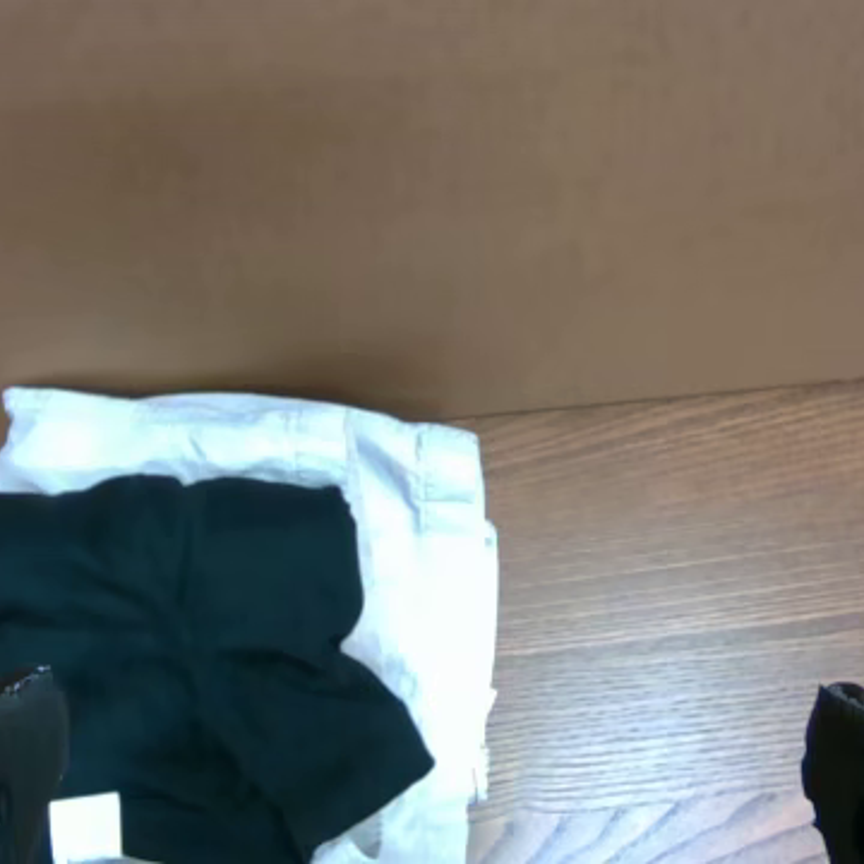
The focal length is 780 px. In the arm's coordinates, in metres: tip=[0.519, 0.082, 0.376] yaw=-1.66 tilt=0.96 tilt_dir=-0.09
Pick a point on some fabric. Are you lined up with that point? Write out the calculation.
Fabric: at (402, 466)
Going straight down, the gripper lands at: (432, 826)
Error right in the picture ≈ -0.018 m
Error up in the picture ≈ 0.175 m
Picture right, in the arm's axes = (cos(yaw), sin(yaw)) = (cos(-1.66), sin(-1.66)) = (-0.089, -0.996)
Picture up, in the arm's axes = (-sin(yaw), cos(yaw)) = (0.996, -0.089)
Move = error right · picture right + error up · picture up = -0.018 · (-0.089, -0.996) + 0.175 · (0.996, -0.089) = (0.176, 0.002) m
New position = tip + move = (0.519, 0.082) + (0.176, 0.002) = (0.695, 0.084) m
Distance to move = √(0.176² + 0.002²) = 0.176 m
Lined up (within 0.02 m)? 0.176 ≥ 0.02, so no
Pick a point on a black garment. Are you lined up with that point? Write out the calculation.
Black garment: at (174, 589)
Going straight down, the gripper lands at: (432, 826)
Error right in the picture ≈ -0.123 m
Error up in the picture ≈ 0.098 m
Picture right, in the arm's axes = (cos(yaw), sin(yaw)) = (cos(-1.66), sin(-1.66)) = (-0.089, -0.996)
Picture up, in the arm's axes = (-sin(yaw), cos(yaw)) = (0.996, -0.089)
Move = error right · picture right + error up · picture up = -0.123 · (-0.089, -0.996) + 0.098 · (0.996, -0.089) = (0.109, 0.114) m
New position = tip + move = (0.519, 0.082) + (0.109, 0.114) = (0.628, 0.196) m
Distance to move = √(0.109² + 0.114²) = 0.158 m
Lined up (within 0.02 m)? 0.158 ≥ 0.02, so no
